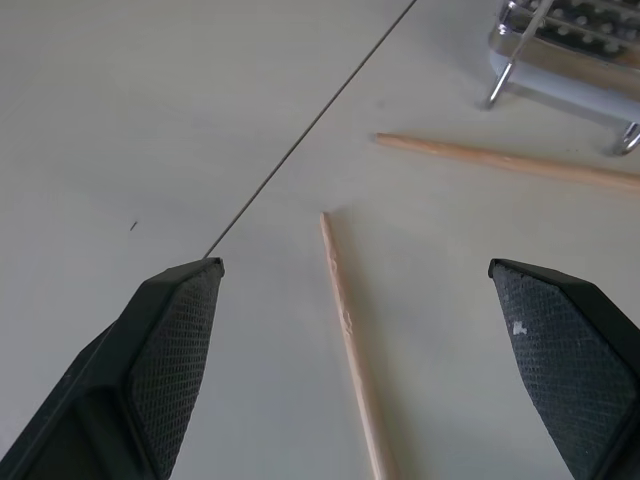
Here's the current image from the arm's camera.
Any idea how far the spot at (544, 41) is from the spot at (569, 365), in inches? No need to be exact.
6 in
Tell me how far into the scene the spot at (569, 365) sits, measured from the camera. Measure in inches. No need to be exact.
About 3 in from the camera.
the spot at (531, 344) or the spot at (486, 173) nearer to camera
Looks like the spot at (531, 344).
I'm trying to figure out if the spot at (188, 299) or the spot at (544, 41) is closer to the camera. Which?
The spot at (188, 299), by the look of it.
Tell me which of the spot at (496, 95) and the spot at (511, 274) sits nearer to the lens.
The spot at (511, 274) is the nearer one.
